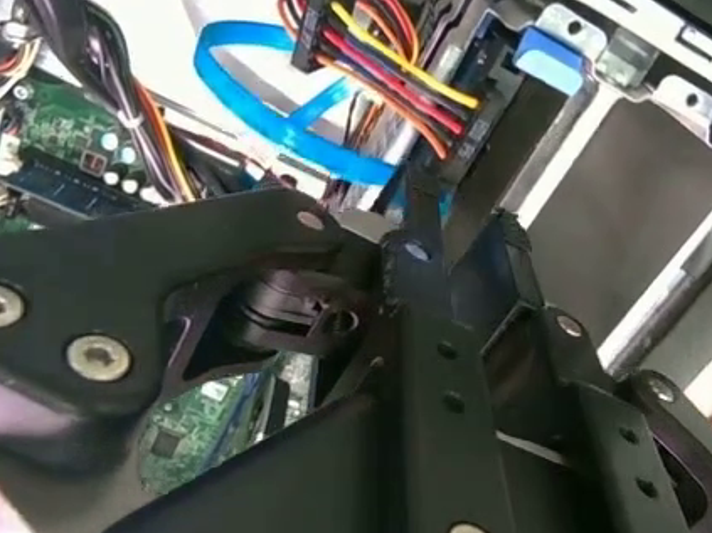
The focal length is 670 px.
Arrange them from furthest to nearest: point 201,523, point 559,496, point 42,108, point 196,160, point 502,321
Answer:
point 42,108 → point 196,160 → point 502,321 → point 559,496 → point 201,523

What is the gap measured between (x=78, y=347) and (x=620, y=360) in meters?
0.16

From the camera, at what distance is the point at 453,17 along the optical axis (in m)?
0.20

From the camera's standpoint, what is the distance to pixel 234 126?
0.34 metres

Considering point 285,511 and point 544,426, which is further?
point 544,426

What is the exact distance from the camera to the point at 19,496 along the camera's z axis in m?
0.07

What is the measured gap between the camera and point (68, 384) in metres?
0.07

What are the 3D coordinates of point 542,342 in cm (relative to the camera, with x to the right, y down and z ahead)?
(3.2, 1.3, 11.1)

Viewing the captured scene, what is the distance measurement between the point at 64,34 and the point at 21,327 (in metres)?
0.17

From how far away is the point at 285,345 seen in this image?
4.26 inches

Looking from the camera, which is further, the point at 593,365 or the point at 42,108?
the point at 42,108

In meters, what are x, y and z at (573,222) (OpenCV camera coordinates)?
(0.095, -0.019, 0.287)

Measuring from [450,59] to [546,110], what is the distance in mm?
28

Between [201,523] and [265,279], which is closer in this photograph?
[201,523]

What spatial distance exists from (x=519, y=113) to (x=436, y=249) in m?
0.07

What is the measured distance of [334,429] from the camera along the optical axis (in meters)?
0.08

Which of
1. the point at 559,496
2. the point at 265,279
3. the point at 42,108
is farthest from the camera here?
the point at 42,108

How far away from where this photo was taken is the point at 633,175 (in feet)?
0.81

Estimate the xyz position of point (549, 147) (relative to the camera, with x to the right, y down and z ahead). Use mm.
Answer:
(51, -32, 173)

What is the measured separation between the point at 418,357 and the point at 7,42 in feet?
0.88

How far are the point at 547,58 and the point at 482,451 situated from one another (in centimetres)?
11.0

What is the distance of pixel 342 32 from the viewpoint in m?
0.17

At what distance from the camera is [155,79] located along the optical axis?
1.076 ft
